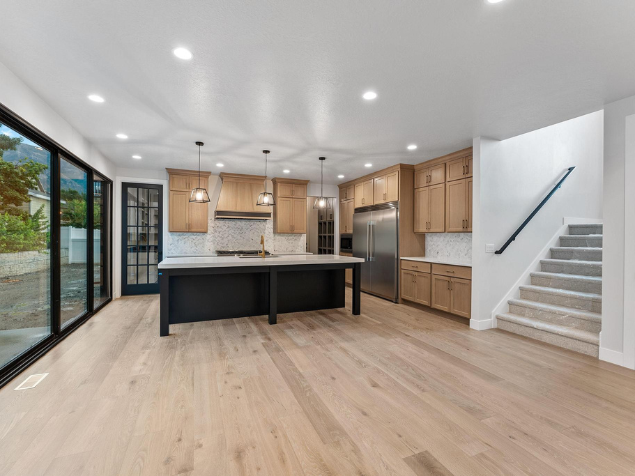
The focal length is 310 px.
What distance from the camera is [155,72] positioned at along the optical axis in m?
2.59

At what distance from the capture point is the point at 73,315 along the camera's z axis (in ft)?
13.7

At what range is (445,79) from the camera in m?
2.68

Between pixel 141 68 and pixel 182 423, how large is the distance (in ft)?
8.73

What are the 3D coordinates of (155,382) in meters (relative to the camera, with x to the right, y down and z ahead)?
(-1.33, 1.19, 2.57)

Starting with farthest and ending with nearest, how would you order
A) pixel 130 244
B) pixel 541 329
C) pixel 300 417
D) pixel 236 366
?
pixel 130 244
pixel 541 329
pixel 236 366
pixel 300 417

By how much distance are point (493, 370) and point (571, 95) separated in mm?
2657

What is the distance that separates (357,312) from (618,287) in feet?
9.82

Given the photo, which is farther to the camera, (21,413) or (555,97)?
(555,97)

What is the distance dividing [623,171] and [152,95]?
458 centimetres

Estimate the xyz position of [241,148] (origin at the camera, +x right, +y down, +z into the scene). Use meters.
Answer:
(-1.14, -1.35, 4.72)

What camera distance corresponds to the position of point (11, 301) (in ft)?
9.06

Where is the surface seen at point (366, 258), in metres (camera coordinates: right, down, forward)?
(1.01, 0.41, 6.38)

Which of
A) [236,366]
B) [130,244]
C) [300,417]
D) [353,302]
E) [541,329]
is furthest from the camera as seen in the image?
[130,244]

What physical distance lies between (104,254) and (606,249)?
7.03 metres

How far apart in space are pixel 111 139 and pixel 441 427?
5.09 m

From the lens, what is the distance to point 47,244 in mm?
3374

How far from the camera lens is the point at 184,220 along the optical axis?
6.21m

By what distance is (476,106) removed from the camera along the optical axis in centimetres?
320

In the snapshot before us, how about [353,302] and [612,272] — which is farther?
[353,302]

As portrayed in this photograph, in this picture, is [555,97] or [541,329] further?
[541,329]

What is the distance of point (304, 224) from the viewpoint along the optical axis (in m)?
7.07

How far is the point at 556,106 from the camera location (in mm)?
3188
